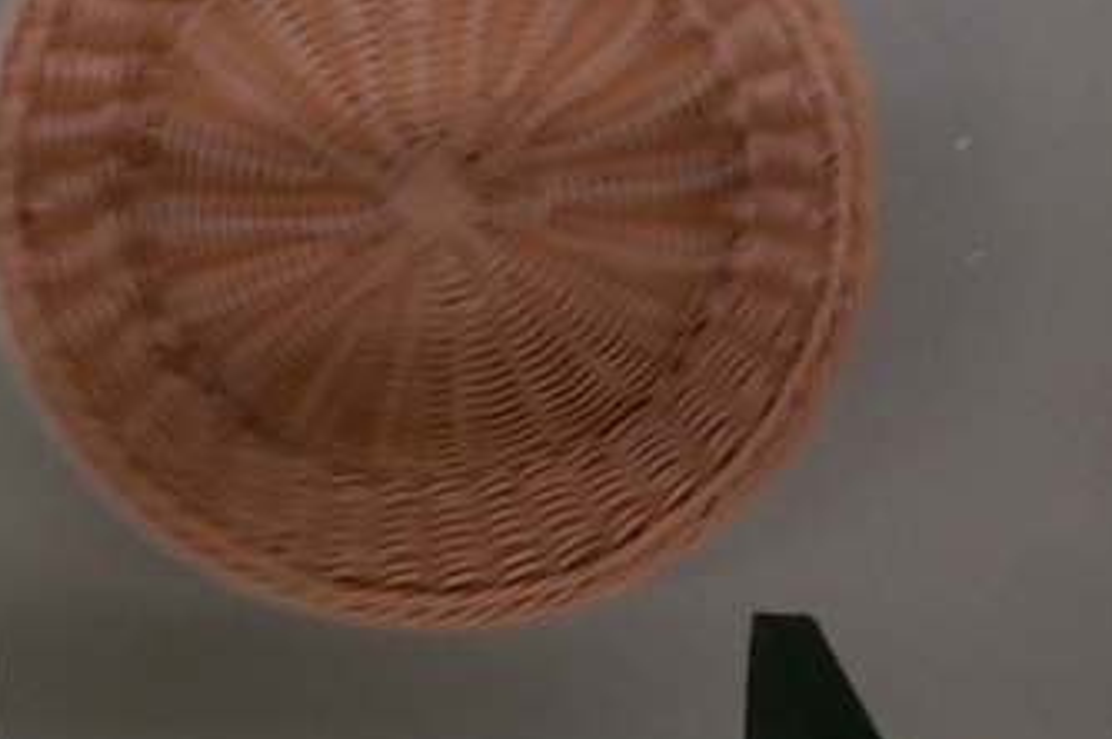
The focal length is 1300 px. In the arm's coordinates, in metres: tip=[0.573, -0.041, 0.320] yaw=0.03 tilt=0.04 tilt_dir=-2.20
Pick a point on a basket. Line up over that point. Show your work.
Basket: pixel (427, 188)
Where the gripper would land: (458, 197)
Offset right in the picture: about -0.011 m
Offset up in the picture: about 0.003 m
Picture right, in the arm's axes = (cos(yaw), sin(yaw)) = (cos(0.03), sin(0.03)) = (1.000, 0.030)
Picture up, in the arm's axes = (-sin(yaw), cos(yaw)) = (-0.030, 1.000)
Move = offset right * picture right + offset up * picture up = -0.011 * (1.000, 0.030) + 0.003 * (-0.030, 1.000) = (-0.011, 0.003) m
New position = tip + move = (0.573, -0.041) + (-0.011, 0.003) = (0.562, -0.038) m
Length of the move = sqrt((-0.011)^2 + 0.003^2) = 0.011 m
Lined up to begin with (within 0.02 m)? 0.011 < 0.02, so yes
